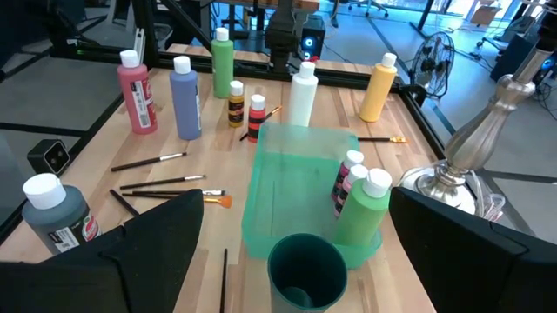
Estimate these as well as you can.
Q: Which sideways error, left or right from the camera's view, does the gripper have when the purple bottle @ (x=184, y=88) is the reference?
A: Right
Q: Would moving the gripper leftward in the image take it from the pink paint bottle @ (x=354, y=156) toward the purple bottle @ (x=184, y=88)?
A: Yes
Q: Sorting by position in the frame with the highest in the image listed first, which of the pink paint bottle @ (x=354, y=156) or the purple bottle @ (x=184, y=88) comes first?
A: The purple bottle
